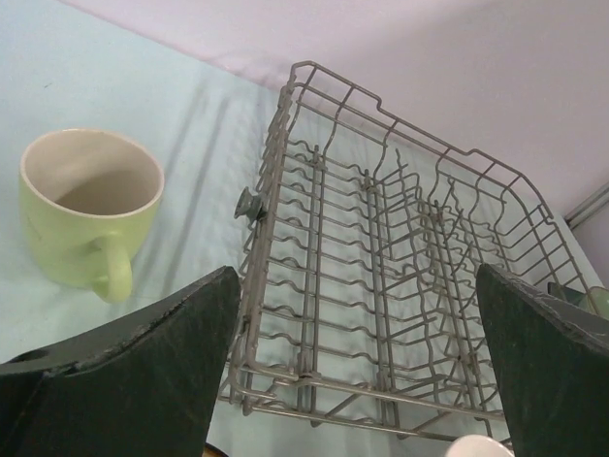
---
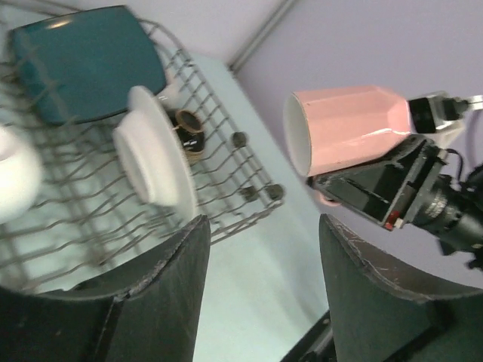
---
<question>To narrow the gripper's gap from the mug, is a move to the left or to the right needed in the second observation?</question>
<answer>right</answer>
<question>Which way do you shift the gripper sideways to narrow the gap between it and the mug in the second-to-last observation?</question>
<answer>left</answer>
